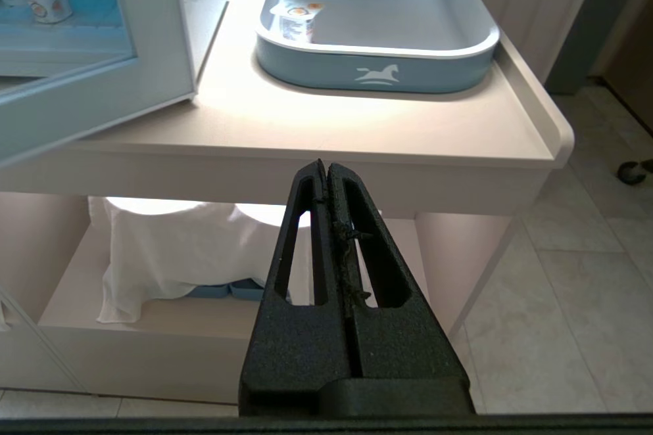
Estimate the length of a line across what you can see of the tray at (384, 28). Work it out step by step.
Real size ≈ 33.1 cm
Edges: (256, 23), (499, 33)
Apparent size = √((499 - 256)² + (33 - 23)²) = 243 px
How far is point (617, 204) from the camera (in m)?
1.61
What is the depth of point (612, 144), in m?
1.82
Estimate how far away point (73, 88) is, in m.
0.46
